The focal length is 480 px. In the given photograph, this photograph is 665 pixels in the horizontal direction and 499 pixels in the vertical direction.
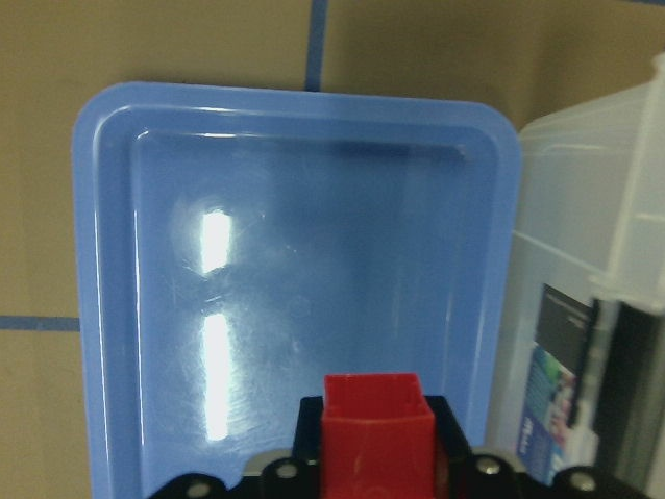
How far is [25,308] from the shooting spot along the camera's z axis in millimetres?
307

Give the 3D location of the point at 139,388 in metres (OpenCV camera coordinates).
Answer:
(-0.129, 0.093, 0.324)

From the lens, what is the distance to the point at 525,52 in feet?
1.013

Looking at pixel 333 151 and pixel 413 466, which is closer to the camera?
pixel 413 466

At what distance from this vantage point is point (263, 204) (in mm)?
310

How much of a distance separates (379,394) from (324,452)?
30 millimetres

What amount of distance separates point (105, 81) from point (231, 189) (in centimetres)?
9.6

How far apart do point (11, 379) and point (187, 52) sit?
0.782 feet

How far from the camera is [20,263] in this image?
0.989 ft

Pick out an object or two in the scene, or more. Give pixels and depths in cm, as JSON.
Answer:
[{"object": "red block", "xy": [377, 438], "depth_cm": 12.4}]

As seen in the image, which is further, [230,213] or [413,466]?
[230,213]

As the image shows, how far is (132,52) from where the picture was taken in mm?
286

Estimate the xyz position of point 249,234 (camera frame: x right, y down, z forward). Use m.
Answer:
(-0.054, -0.009, 0.313)

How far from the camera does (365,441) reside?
0.405ft

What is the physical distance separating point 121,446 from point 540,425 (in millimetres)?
259

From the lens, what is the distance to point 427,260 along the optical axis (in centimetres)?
32.9

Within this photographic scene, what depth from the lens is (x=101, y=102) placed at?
26.2cm

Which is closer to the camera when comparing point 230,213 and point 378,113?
point 378,113
